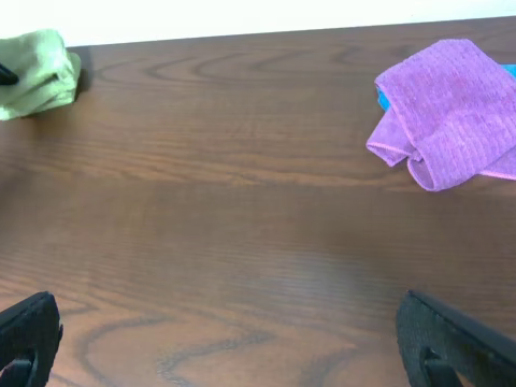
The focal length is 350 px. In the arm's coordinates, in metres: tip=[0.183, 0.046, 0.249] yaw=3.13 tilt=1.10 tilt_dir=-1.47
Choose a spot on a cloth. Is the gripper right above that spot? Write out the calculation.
Cloth: at (470, 125)
Spot straight below the gripper: below the image
Error right in the image ≈ 0.232 m
Error up in the image ≈ 0.266 m
Image right, in the arm's axes = (cos(yaw), sin(yaw)) = (cos(3.13), sin(3.13)) = (-1.000, 0.012)
Image up, in the arm's axes = (-sin(yaw), cos(yaw)) = (-0.012, -1.000)
Move = error right * image right + error up * image up = 0.232 * (-1.000, 0.012) + 0.266 * (-0.012, -1.000) = (-0.235, -0.263) m
New position = tip + move = (0.183, 0.046) + (-0.235, -0.263) = (-0.052, -0.217) m
Distance to move = sqrt((-0.235)^2 + (-0.263)^2) = 0.353 m
Lined up (within 0.02 m)? 0.353 >= 0.02, so no
